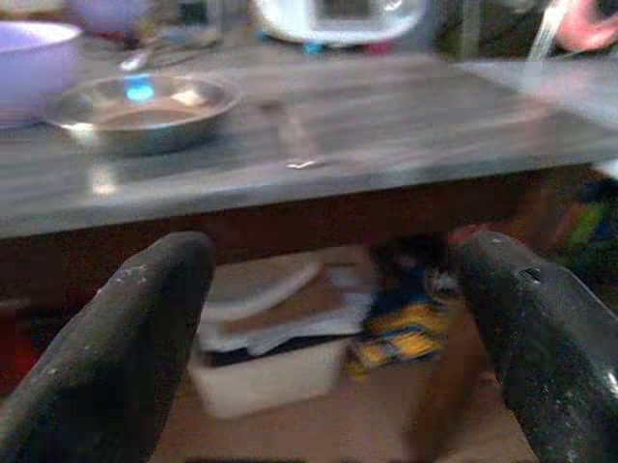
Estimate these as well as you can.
> Where along the depth axis is the surface at (x=546, y=52), counting from the camera? (in cm) Tell me briefly.
I'd estimate 66.3 cm.
> Estimate the camera's range to the surface at (x=241, y=350). (in cm) Tell me briefly.
Maybe 72.3 cm.
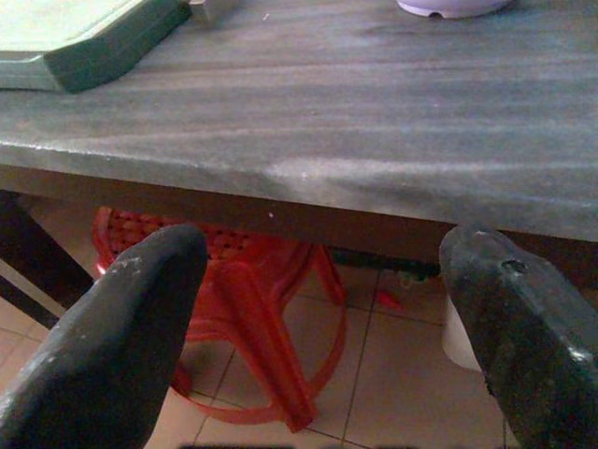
> Where along the depth axis is the surface at (x=221, y=273), counting from the camera? (in cm) Tell me briefly.
I'd estimate 41.1 cm.
> Estimate the camera's range to the surface at (x=270, y=395). (in cm) Tell me briefly.
Maybe 62.6 cm.
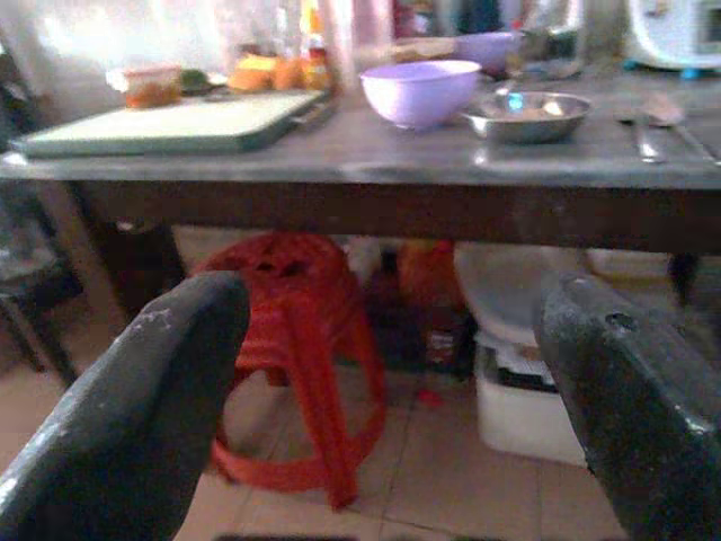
> Where along the depth axis is the surface at (x=509, y=205), counting from the camera? (in cm) Tell me briefly.
I'd estimate 44.7 cm.
> Estimate the camera's range to the surface at (x=656, y=322). (in cm) Tell me briefly.
Maybe 7.4 cm.
